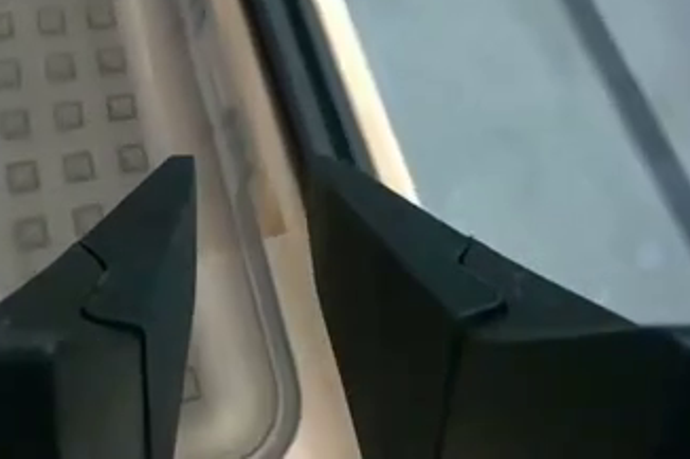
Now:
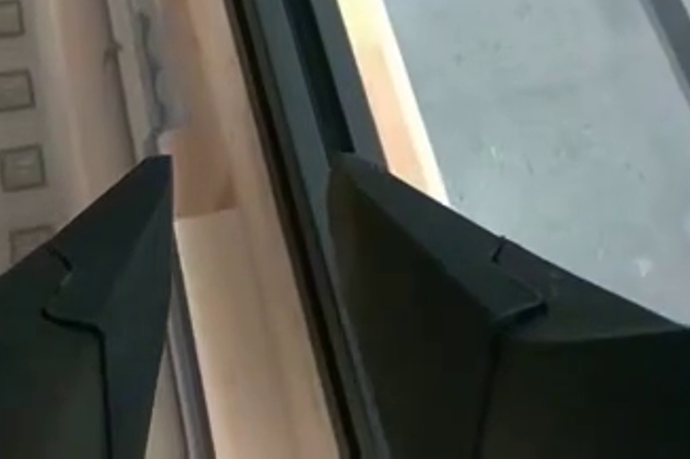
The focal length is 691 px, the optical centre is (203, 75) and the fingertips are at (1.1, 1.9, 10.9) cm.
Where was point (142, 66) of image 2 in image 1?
[231, 141]
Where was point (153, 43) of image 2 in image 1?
[237, 124]
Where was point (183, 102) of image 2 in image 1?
[253, 161]
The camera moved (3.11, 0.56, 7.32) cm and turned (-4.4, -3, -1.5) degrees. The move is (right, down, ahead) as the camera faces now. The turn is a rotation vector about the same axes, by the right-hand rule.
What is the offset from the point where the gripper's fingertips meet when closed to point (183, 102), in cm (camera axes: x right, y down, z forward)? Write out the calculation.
In image 1: (253, 161)
Lens distortion: small
With the camera's turn undone = (253, 161) rotated by (4.4, 3, 1.5) degrees = (288, 110)
Parallax in x = 288 - 183 = 105 px
Pixels from centre = 288 - 203 = 85 px
Depth = (focal length · move right - pixels from centre · move ahead) / parallax = (691 · 3.11 - 85 · 7.32) / 105 = (2149.01 - 622.2) / 105 = 1526.81 / 105 = 14.5 cm
Right of the camera = (x - centre x) · depth / focal length = (183 - 203) · 14.5 / 691 = -0.4 cm
Down from the camera = (y - centre y) · depth / focal length = (102 - 75) · 14.5 / 691 = 0.6 cm
From the fingertips = (right, down, depth) - fingertips = (-0.4, 0.6, 14.5) - (1.1, 1.9, 10.9) = (-1.5, -1.3, 3.6) cm
If I closed now, would that point be between the fingertips? no
